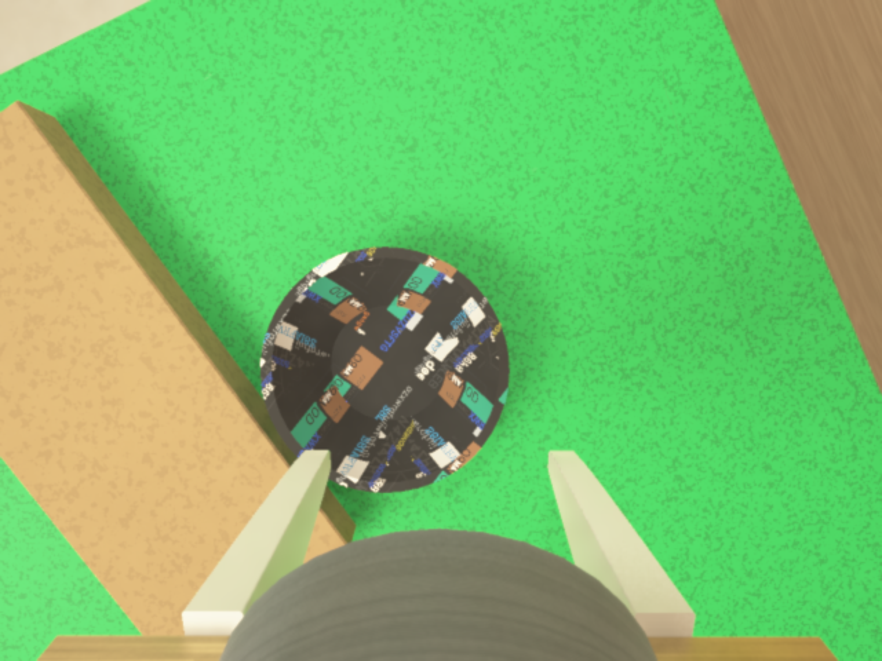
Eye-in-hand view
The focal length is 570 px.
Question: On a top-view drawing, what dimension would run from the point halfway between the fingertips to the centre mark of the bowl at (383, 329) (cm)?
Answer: 2.7 cm.

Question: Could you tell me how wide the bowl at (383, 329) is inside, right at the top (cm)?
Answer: 8.4 cm.

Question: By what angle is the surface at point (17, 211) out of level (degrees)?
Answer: 0 deg.

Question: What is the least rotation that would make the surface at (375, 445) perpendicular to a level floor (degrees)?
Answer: 39 deg.

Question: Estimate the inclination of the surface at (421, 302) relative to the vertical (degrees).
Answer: 40 deg.

